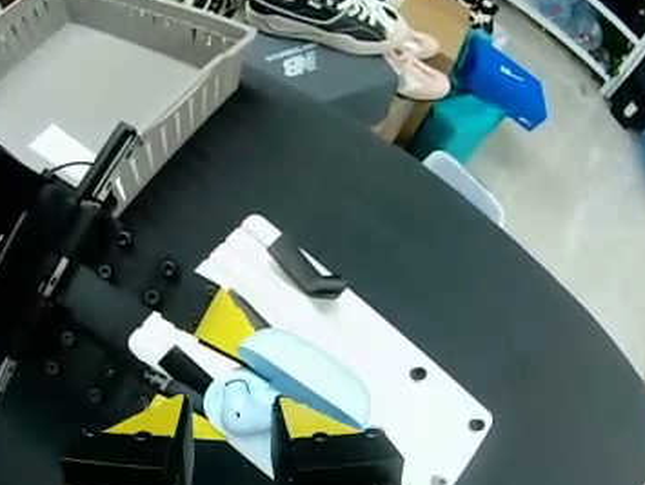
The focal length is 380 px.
how much further back is the grey basket at 82,71 compared to the spot at pixel 251,415
Give it in centimetres. A rough figure will do. -> 26 centimeters
Is the spot at pixel 213,395 or is the spot at pixel 178,207 the farther one from the camera? -> The spot at pixel 178,207
For this image, determine the depth of the spot at pixel 204,73. Give it in centimetres. A rough figure will do. -> 30 centimeters
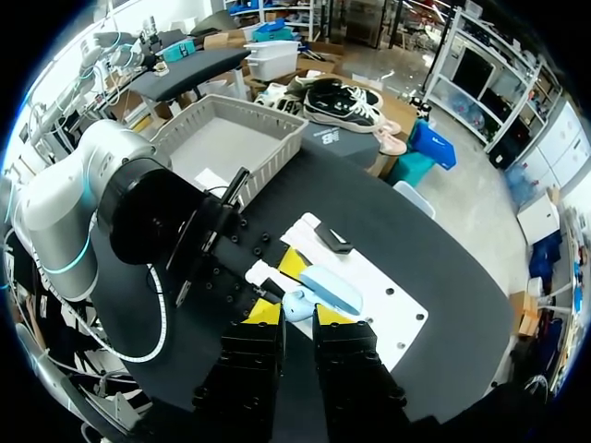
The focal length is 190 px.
how much further back is the spot at pixel 351,115 compared to the spot at pixel 307,219
Give it in centimetres. A rough figure will do. -> 22 centimeters
Is the spot at pixel 247,263 or is the spot at pixel 346,186 the farther one from the camera? -> The spot at pixel 346,186
For this image, determine the depth of the spot at pixel 202,302. Give it in centimetres. A rough figure will do. -> 29 centimeters
